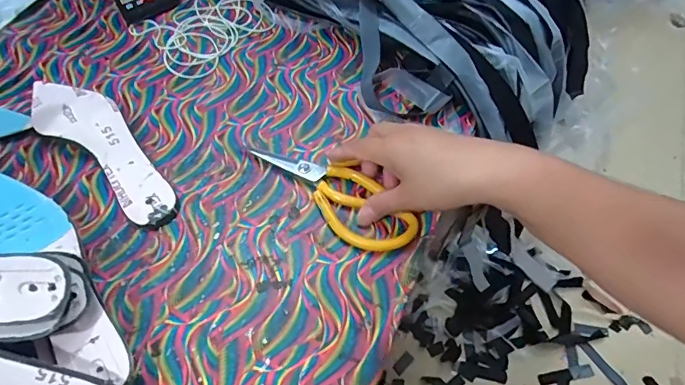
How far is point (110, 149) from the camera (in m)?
0.442
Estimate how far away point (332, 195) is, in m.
0.427
